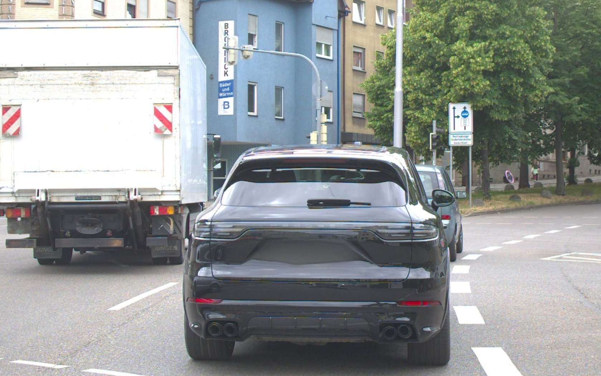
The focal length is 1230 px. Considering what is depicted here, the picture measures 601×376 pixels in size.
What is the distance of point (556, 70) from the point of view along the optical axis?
4970 centimetres

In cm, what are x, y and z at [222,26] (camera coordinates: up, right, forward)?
(776, -377, 5917)

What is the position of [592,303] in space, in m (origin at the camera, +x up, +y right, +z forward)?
(-1.29, 3.30, 13.86)

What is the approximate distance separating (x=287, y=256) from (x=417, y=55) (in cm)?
4155

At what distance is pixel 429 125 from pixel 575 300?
32680 mm

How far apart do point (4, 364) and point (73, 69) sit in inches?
312

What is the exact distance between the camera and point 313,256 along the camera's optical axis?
8.13 meters

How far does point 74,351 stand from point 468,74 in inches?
1447

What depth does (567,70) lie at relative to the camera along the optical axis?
51178 millimetres

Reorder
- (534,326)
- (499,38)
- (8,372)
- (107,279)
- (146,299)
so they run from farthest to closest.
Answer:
(499,38) → (107,279) → (146,299) → (534,326) → (8,372)

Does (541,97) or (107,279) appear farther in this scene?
(541,97)

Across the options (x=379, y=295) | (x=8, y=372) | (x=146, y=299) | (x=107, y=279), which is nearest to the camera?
(x=379, y=295)

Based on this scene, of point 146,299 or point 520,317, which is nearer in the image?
point 520,317

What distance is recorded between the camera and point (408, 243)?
8.24 m

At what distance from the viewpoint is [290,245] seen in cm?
817

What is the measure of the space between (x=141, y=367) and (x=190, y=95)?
8.17 metres

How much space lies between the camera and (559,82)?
166ft

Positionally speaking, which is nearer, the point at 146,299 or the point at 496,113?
the point at 146,299

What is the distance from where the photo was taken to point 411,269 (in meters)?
8.17

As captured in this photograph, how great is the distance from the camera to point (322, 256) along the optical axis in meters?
8.13

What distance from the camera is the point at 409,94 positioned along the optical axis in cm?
4538

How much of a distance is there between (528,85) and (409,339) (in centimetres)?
3876

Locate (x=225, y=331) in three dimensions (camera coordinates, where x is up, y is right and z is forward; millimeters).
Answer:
(-994, -523, 8564)
